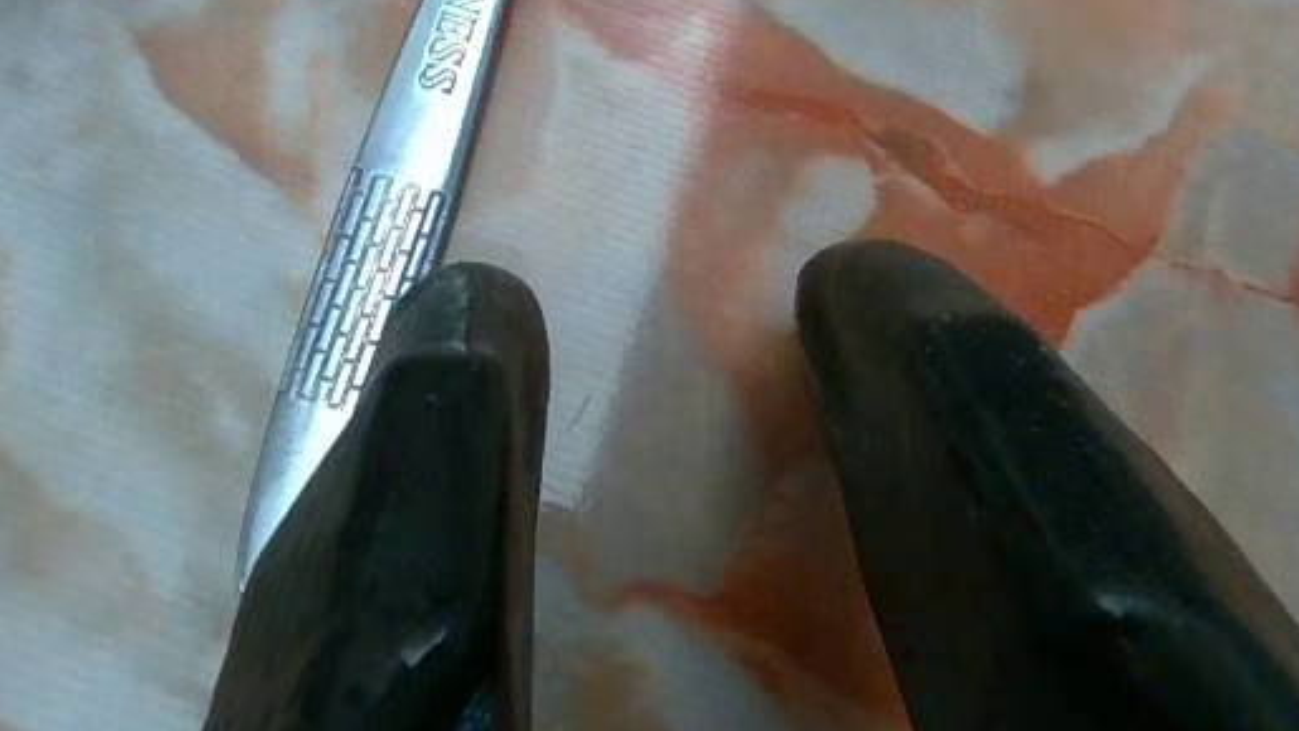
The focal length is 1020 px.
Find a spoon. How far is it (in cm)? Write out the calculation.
Pixel: (450, 46)
Edge pixels: (376, 110), (472, 142)
Span in pixels = √((472 − 376)² + (142 − 110)²) = 101 px
Actual span ≈ 1.1 cm
Depth = focal length × actual span ÷ span in pixels = 1020 × 1.1 ÷ 101 = 11.1 cm
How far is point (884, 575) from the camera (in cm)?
7.7
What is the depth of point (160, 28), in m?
0.123
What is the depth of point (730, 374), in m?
0.109
